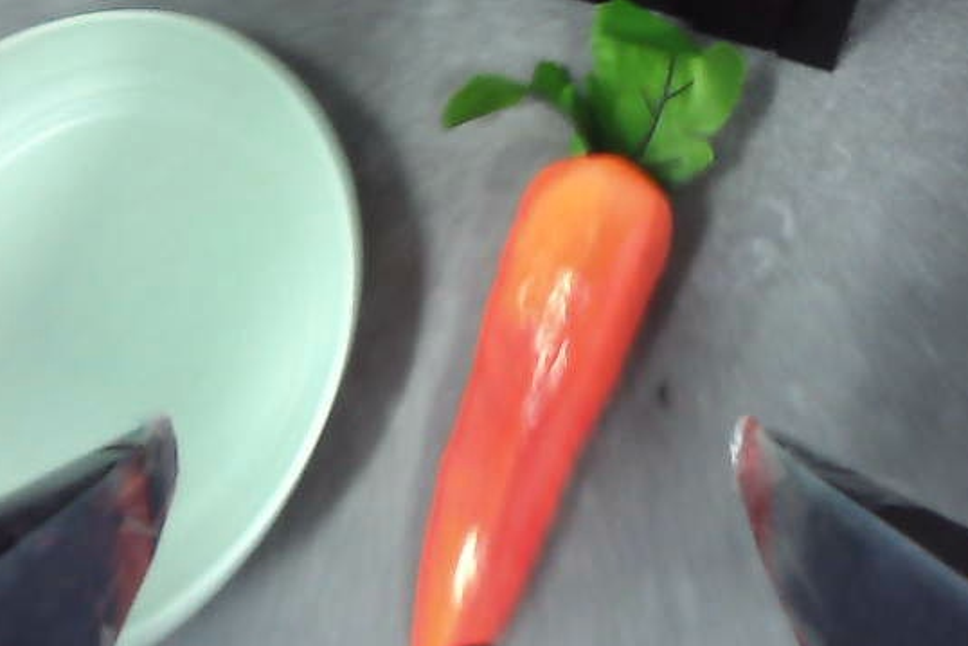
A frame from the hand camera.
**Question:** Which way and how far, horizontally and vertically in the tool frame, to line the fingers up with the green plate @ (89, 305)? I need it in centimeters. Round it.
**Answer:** 12 centimetres to the left, 3 centimetres down

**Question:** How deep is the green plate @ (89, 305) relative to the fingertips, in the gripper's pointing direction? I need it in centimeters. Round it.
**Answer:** 13 centimetres

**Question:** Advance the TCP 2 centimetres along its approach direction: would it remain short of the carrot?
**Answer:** yes

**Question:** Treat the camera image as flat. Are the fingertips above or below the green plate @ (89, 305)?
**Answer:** below

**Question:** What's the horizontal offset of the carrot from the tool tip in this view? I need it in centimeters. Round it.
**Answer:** 2 centimetres to the right

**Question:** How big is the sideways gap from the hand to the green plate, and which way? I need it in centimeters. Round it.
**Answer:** 12 centimetres to the left

